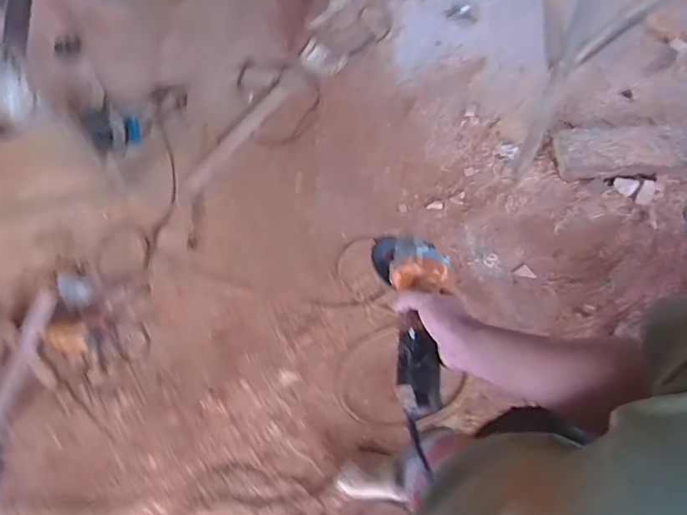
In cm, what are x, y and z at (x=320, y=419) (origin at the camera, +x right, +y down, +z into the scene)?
(-6.6, 47.0, 143.2)

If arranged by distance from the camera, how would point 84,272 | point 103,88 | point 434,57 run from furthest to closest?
point 434,57 > point 103,88 > point 84,272

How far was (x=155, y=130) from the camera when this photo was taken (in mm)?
1906

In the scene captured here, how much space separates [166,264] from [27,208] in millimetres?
520

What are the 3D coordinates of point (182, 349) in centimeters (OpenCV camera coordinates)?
(-50.7, 29.1, 155.9)

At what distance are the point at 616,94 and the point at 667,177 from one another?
39.4 centimetres

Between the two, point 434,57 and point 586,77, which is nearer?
point 586,77

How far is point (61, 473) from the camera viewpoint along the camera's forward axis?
1.408m

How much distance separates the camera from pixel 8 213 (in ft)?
5.479

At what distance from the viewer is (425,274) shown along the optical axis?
2.186 feet

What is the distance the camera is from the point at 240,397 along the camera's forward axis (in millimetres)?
1491

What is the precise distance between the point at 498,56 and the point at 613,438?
6.968ft

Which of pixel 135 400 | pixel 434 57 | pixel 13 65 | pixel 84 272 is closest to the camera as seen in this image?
pixel 13 65

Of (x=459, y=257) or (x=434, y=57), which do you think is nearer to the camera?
(x=459, y=257)

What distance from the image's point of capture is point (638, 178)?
1.639 m

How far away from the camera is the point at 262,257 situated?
1673mm

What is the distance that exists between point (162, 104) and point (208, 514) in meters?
1.477

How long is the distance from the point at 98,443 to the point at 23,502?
23.4cm

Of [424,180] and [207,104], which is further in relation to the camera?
[207,104]

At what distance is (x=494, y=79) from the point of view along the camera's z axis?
182.9 cm

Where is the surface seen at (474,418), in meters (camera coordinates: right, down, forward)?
(0.369, 0.453, 1.394)

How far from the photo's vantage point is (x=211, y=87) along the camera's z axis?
200.7cm

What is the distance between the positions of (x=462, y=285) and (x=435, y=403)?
3.270ft
